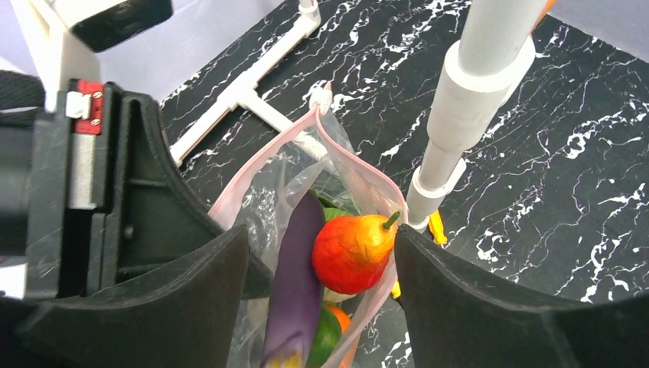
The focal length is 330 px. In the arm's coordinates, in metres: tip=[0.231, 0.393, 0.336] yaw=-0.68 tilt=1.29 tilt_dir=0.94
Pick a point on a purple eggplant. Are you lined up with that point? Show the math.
Purple eggplant: at (296, 287)
Spot straight below the gripper: (343, 263)
Error right in the picture: about -0.035 m
Error up in the picture: about -0.013 m
Picture right, in the arm's axes = (cos(yaw), sin(yaw)) = (cos(-0.68), sin(-0.68)) = (0.778, -0.629)
Picture up, in the arm's axes = (-sin(yaw), cos(yaw)) = (0.629, 0.778)
Move = error right * picture right + error up * picture up = -0.035 * (0.778, -0.629) + (-0.013) * (0.629, 0.778) = (-0.035, 0.012) m
Goal = tip + move = (0.231, 0.393) + (-0.035, 0.012) = (0.196, 0.405) m
Distance to move = sqrt((-0.035)^2 + 0.012^2) = 0.037 m
Lined up (within 0.02 m)? 0.037 >= 0.02, so no
